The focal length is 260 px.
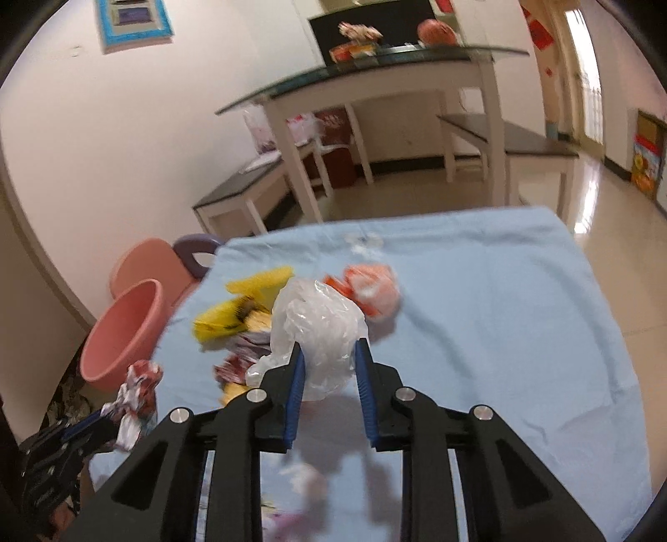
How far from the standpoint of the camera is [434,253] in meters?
0.271

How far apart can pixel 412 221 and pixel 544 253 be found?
0.172m

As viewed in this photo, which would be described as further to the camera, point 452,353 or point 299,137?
point 299,137

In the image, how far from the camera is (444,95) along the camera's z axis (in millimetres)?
1154

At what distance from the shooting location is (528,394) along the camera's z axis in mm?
133

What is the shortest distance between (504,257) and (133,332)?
24.97 inches

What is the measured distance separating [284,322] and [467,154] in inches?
74.95

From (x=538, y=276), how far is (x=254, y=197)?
0.978 metres

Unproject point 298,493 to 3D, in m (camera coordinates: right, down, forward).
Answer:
(-0.023, 0.147, 0.134)

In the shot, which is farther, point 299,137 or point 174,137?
point 299,137

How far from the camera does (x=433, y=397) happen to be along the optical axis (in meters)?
0.163

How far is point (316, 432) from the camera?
0.555 feet

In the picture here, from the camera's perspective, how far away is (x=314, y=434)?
0.553 feet

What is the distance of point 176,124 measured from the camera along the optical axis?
2.748ft

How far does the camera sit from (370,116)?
58.25 inches

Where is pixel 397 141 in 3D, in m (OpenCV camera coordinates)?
(0.460, -1.000, 1.572)

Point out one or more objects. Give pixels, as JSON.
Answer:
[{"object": "clear plastic bag", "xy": [316, 325]}]

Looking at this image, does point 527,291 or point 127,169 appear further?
point 127,169
